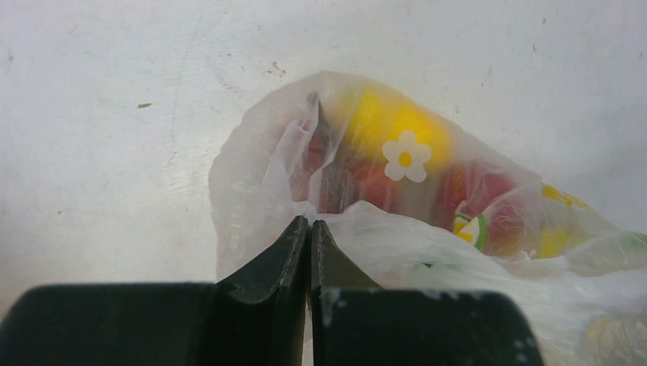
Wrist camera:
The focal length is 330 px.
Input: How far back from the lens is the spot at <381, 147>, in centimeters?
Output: about 30.4 cm
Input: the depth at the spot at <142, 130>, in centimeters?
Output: about 30.3 cm
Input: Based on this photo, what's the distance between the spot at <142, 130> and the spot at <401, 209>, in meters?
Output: about 0.248 m
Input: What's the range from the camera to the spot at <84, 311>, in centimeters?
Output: about 3.1 cm
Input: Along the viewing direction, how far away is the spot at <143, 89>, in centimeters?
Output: about 30.3 cm
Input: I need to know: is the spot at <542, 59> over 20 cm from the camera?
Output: yes
